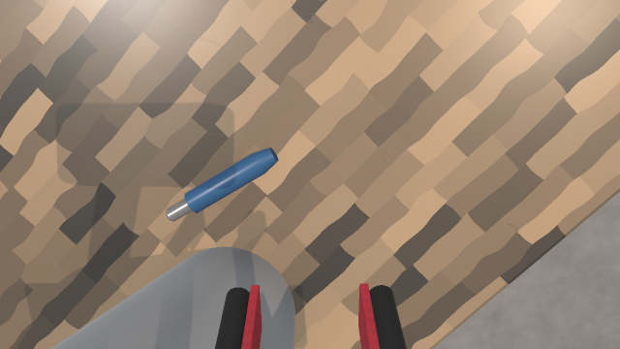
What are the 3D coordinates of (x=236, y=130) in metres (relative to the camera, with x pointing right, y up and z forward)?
(-0.028, 0.017, 0.198)

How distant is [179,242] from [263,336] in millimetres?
75

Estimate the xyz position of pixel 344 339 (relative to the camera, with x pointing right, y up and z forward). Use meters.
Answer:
(0.014, -0.067, 0.210)

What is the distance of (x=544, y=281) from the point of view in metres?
1.129

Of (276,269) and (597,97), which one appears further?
(276,269)

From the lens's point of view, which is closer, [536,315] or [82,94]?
[82,94]

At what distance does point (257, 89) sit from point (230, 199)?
0.044 m

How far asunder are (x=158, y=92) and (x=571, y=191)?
0.520 ft

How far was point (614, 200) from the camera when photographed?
1080mm

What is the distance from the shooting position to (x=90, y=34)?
0.196m

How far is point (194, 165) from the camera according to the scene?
7.95 inches

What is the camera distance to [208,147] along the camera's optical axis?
20.0cm

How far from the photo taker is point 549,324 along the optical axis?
114.6 cm

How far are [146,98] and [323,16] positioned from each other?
0.074 metres

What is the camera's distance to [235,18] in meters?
0.189

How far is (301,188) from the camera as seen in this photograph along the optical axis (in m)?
0.199

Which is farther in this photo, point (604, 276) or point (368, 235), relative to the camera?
point (604, 276)
